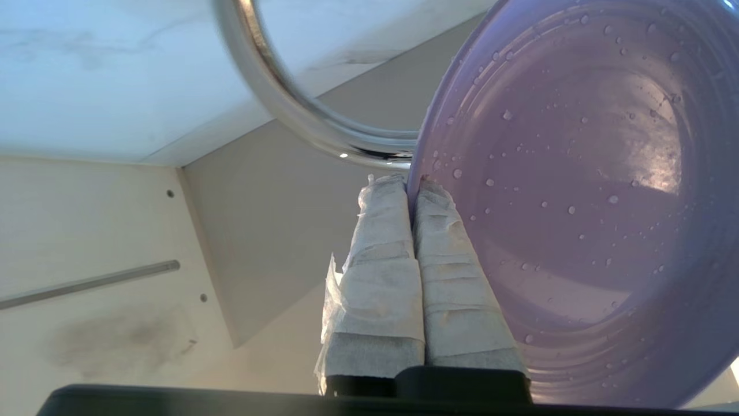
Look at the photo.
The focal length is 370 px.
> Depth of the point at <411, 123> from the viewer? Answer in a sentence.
Relative to the camera, the point at <411, 123> sits at a depth of 58.3 cm.
